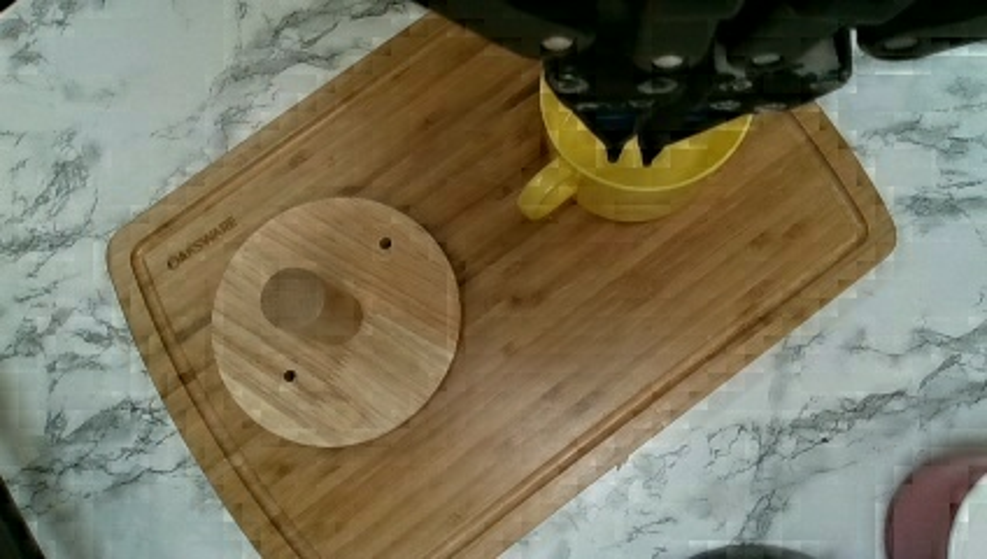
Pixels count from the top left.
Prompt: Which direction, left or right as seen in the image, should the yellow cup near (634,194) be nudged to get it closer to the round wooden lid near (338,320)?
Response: Left.

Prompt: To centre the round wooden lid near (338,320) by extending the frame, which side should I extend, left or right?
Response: Left.

